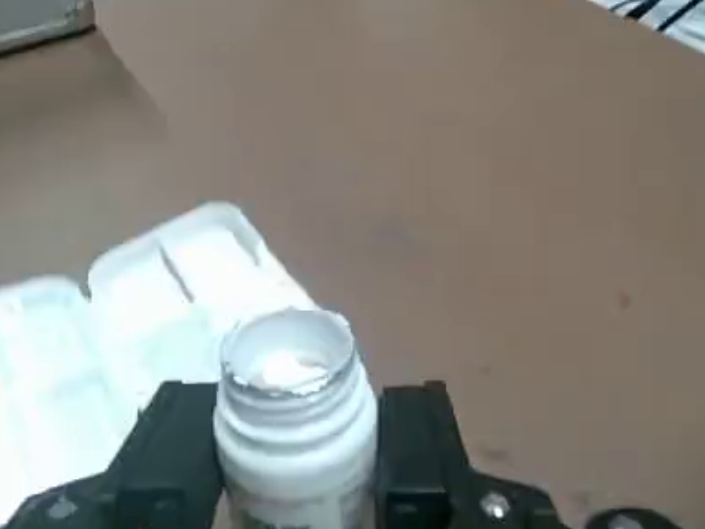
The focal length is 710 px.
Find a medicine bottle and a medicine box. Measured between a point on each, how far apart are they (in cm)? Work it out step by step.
Medicine bottle: pixel (289, 414), depth ≈ 11.6 cm
Medicine box: pixel (68, 340), depth ≈ 28.8 cm
Offset in the image plane ≈ 10.7 cm
Depth offset = 28.8 - 11.6 = 17.2 cm
Distance = √(offset in the image plane² + depth offset²) = √(10.7² + 17.2²) = 20.3 cm
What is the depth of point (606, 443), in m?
0.27
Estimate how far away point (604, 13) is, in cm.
54.4
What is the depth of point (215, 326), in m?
0.29
